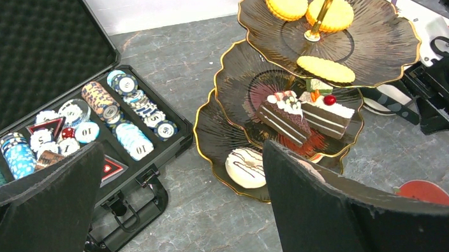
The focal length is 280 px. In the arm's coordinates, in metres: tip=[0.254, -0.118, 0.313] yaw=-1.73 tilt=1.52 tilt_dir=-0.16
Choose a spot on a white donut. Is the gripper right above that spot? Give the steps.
White donut: pixel (243, 160)
Going straight down, the gripper lands at: (194, 251)
Offset right in the picture ≈ 0.080 m
Offset up in the picture ≈ 0.116 m
Picture right, in the arm's axes = (cos(yaw), sin(yaw)) = (cos(-1.73), sin(-1.73)) = (-0.159, -0.987)
Picture up, in the arm's axes = (-sin(yaw), cos(yaw)) = (0.987, -0.159)
Move = offset right · picture right + offset up · picture up = 0.080 · (-0.159, -0.987) + 0.116 · (0.987, -0.159) = (0.102, -0.097) m
Goal = tip + move = (0.254, -0.118) + (0.102, -0.097) = (0.356, -0.215) m
Distance to move = √(0.102² + (-0.097)²) = 0.141 m
Lined up (within 0.02 m)? 0.141 ≥ 0.02, so no
